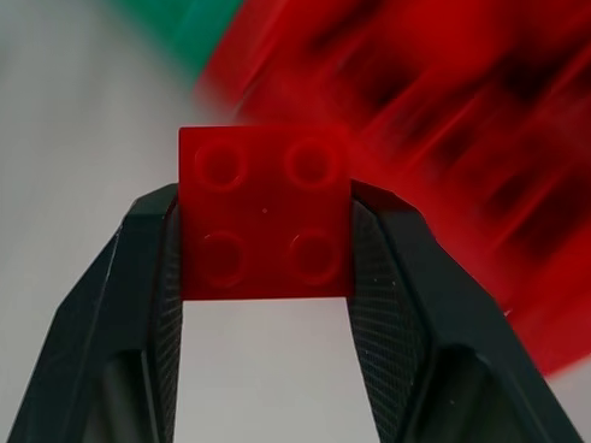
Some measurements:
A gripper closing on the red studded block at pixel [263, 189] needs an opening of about 3.0 cm.
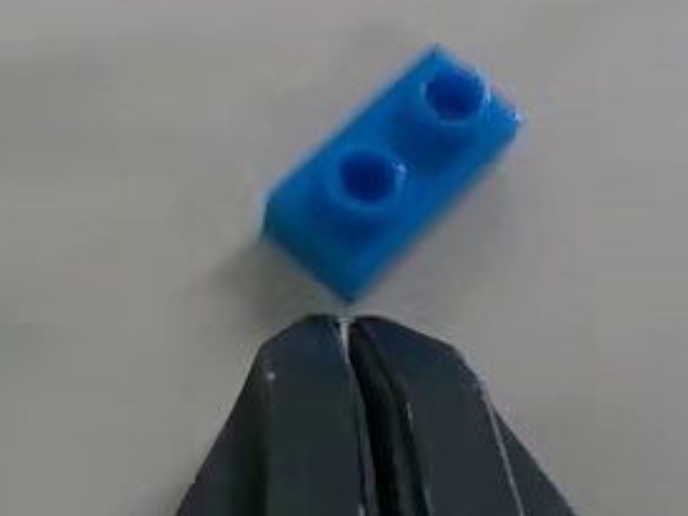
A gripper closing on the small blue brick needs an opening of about 1.6 cm.
